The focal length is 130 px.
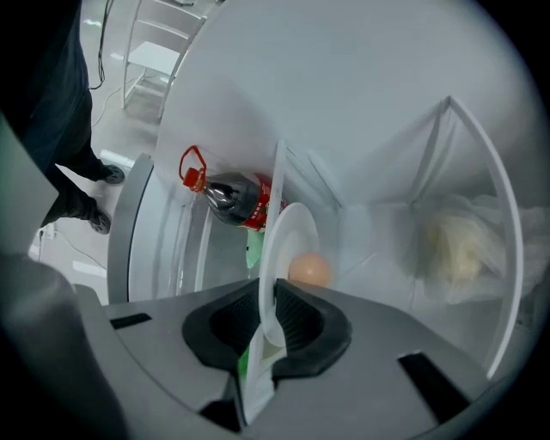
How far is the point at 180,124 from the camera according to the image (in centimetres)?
13.0

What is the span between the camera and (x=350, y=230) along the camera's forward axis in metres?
0.324

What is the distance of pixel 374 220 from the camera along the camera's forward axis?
0.953 feet

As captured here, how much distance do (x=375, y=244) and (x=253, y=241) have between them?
0.308 meters

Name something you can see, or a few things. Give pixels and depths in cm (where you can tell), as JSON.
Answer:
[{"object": "egg", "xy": [309, 269], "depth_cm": 12.9}, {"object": "plate", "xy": [288, 237]}, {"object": "pale bag", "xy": [450, 244]}]

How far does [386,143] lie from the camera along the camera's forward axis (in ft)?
0.390

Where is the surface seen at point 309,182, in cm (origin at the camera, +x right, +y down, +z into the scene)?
(6.7, -6.8, 24.2)

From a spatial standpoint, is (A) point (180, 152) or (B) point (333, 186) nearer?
(A) point (180, 152)

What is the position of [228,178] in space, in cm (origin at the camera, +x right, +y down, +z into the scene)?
(-7.5, -6.4, 19.8)

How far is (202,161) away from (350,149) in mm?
215

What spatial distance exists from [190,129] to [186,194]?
230 millimetres

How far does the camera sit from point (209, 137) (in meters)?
0.156

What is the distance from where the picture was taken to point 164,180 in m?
0.275

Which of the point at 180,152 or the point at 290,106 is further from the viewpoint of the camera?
the point at 180,152

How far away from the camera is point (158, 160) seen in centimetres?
20.8

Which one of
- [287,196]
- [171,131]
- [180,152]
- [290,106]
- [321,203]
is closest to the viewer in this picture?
[290,106]

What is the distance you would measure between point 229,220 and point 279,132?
155mm

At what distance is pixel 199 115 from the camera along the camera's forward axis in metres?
0.119
